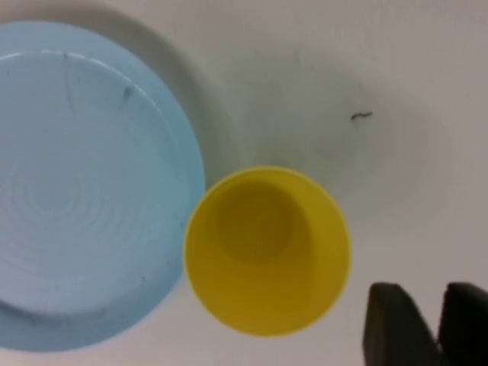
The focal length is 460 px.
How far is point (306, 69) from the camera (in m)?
0.300
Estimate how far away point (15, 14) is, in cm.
28.9
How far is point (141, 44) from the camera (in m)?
0.293
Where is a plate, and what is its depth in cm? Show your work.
Location: (83, 183)
Endpoints: (101, 63), (101, 339)
Span in pixels = 339 - 63 = 276 px
Real span ≈ 17.3 cm
Distance from the camera = focal length * real span / span in pixels = 460 * 17.3 / 276 = 28.8 cm
